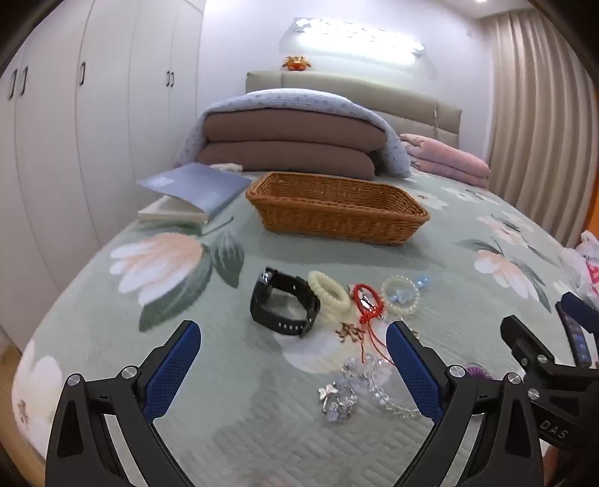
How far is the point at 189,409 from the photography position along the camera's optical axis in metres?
0.132

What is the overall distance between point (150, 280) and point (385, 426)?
0.291 metres

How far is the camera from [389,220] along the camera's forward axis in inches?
12.18

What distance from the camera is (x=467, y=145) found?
1.620 meters

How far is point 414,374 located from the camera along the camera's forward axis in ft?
0.248

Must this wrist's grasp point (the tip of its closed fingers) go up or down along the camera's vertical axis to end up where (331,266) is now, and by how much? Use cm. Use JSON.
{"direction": "up", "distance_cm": 2.2}

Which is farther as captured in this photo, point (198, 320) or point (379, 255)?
point (379, 255)

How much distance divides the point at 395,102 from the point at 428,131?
37.9 centimetres

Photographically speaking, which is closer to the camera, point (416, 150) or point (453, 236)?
point (453, 236)

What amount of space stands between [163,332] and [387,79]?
2218mm

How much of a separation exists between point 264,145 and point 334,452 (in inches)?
30.08

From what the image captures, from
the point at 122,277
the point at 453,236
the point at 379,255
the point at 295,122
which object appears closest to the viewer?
the point at 122,277

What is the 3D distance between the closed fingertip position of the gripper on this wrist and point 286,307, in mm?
103

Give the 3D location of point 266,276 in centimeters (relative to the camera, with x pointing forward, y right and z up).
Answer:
(20.7, -2.5, -1.8)

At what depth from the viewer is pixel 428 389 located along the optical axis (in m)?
0.063

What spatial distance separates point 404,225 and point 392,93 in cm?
175.1

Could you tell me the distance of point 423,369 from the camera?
6.9cm

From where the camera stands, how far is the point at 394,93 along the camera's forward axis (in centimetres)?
137.6

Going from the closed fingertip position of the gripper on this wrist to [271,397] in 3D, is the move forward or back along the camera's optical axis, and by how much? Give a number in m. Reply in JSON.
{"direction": "forward", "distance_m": 0.020}

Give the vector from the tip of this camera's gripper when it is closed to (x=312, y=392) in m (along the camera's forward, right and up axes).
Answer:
(0.026, 0.014, -0.069)

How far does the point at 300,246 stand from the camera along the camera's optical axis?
33.1cm

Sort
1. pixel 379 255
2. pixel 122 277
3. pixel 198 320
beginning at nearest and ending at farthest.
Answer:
1. pixel 198 320
2. pixel 122 277
3. pixel 379 255

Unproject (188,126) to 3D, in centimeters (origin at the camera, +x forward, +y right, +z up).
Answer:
(158.0, -89.8, 109.7)

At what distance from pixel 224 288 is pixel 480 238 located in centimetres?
55.1

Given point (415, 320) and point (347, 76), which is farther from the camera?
point (347, 76)

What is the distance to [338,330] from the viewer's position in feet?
0.687

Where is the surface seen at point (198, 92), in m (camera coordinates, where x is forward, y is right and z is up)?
(1.554, -0.857, 1.462)
